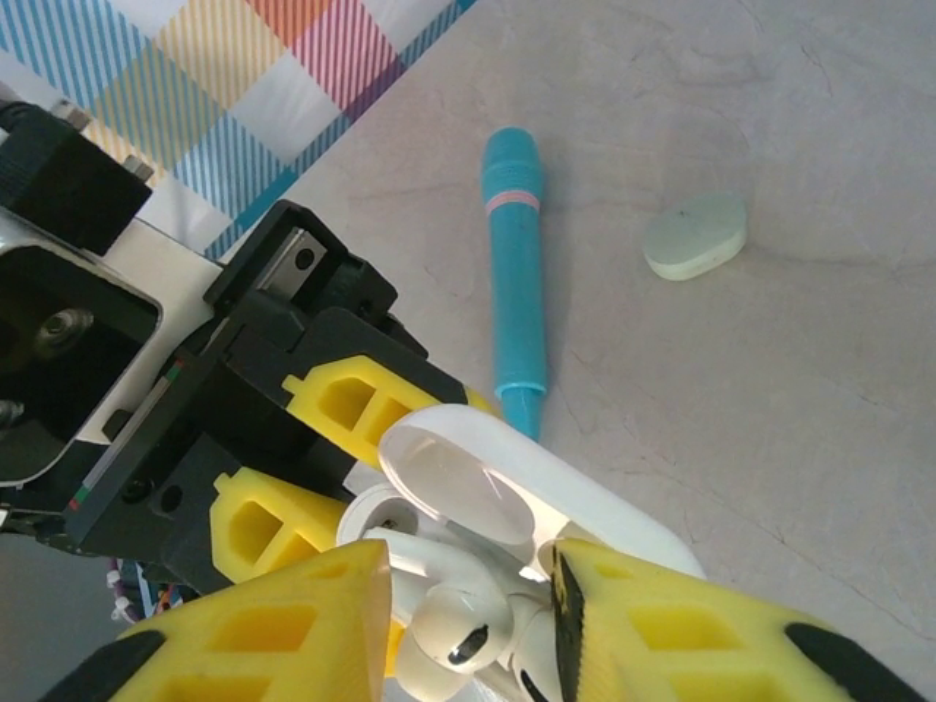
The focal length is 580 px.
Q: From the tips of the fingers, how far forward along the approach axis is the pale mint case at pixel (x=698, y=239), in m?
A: 0.253 metres.
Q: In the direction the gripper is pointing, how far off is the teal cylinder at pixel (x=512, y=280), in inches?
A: 11.3 inches.
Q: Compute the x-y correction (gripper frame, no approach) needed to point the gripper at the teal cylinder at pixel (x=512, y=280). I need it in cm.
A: Right by 3.0 centimetres / down by 4.9 centimetres.
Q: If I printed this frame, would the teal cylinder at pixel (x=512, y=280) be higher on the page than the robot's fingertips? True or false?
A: True.
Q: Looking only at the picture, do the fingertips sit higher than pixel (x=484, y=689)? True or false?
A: True.
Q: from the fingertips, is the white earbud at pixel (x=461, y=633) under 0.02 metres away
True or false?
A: True.
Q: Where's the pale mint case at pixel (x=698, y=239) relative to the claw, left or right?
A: Right.
